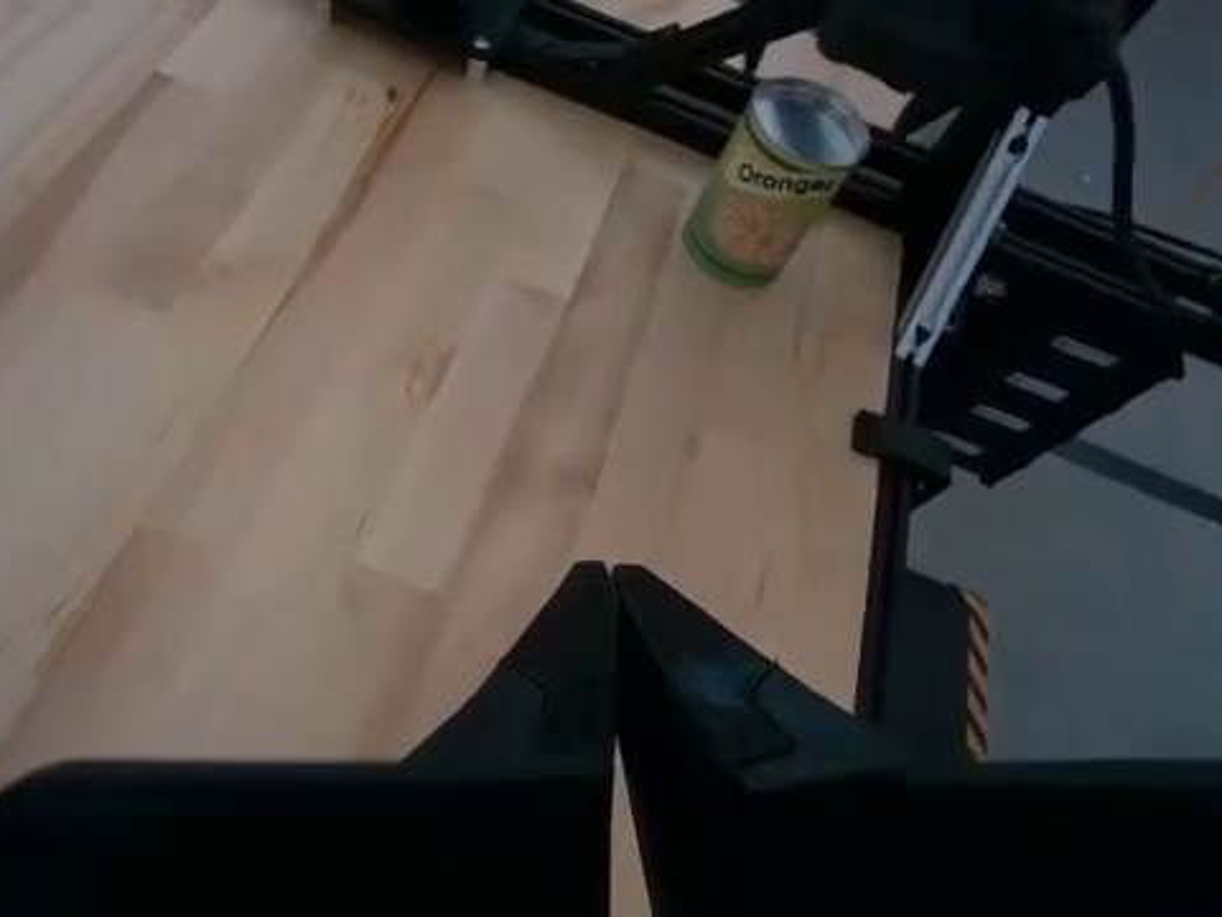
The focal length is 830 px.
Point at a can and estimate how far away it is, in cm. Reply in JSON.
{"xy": [798, 143], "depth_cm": 43.2}
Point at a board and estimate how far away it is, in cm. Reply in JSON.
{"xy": [238, 345], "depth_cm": 41.2}
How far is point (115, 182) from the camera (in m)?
0.441
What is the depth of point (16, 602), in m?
0.333
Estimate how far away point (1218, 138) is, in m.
2.433
